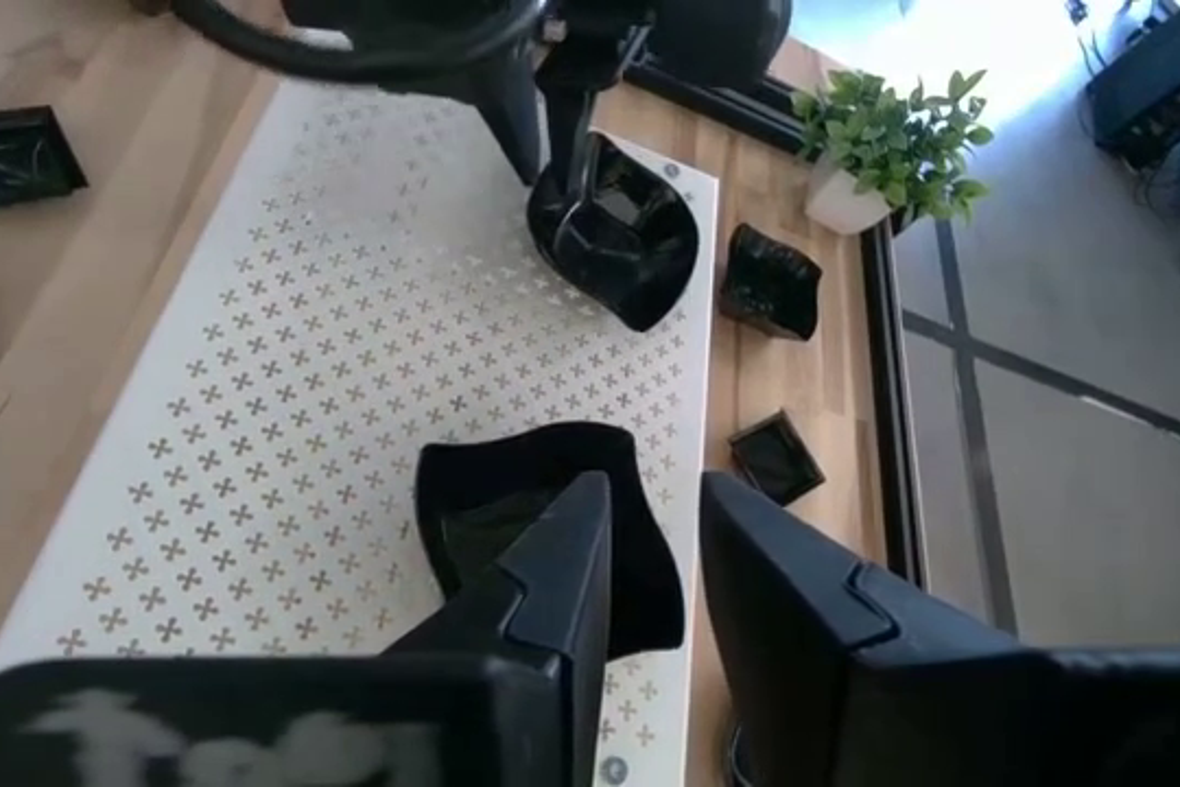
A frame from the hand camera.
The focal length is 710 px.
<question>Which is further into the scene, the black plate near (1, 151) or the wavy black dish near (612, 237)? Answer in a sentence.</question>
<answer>As for the black plate near (1, 151) and the wavy black dish near (612, 237), the farther away is the black plate.</answer>
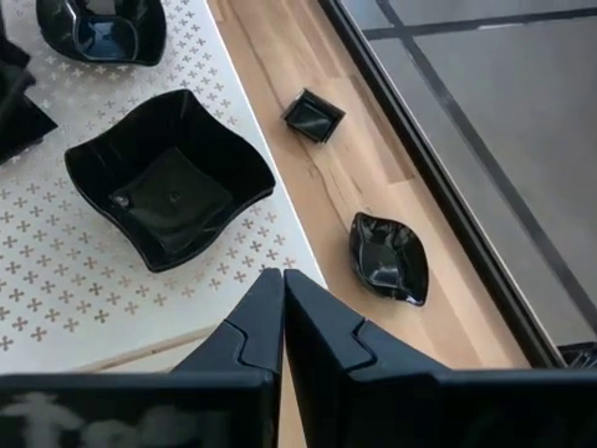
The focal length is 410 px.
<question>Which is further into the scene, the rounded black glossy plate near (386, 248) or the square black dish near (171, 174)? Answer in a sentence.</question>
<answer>As for the rounded black glossy plate near (386, 248) and the square black dish near (171, 174), the farther away is the rounded black glossy plate.</answer>
